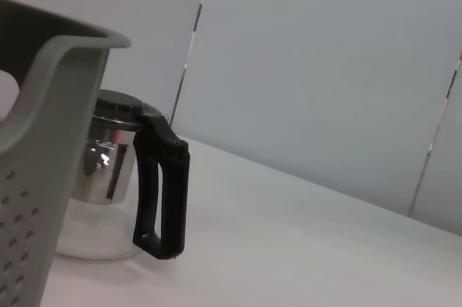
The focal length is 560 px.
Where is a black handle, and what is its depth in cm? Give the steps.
Pixel: (158, 145)
Edge pixels: (160, 259), (162, 117)
Size in the image = √((162 - 160)² + (259 - 117)²) = 142 px
Real size ≈ 11.0 cm
Distance from the camera = focal length · real size / size in the image = 560 · 11.0 / 142 = 43.4 cm
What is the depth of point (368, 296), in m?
0.525
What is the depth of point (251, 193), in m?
0.711
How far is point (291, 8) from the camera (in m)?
0.837
